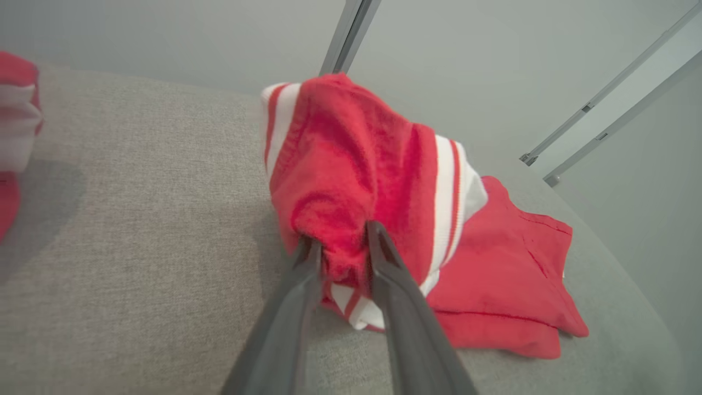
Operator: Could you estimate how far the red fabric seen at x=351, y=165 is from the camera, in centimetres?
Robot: About 9.5 centimetres
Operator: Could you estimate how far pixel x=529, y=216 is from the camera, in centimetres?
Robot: About 34.1 centimetres
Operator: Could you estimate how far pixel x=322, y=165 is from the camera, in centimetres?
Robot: About 9.2 centimetres
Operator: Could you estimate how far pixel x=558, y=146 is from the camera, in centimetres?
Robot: About 106.2 centimetres
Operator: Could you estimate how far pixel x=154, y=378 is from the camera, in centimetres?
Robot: About 10.8 centimetres
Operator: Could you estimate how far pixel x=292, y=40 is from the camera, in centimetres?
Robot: About 50.1 centimetres
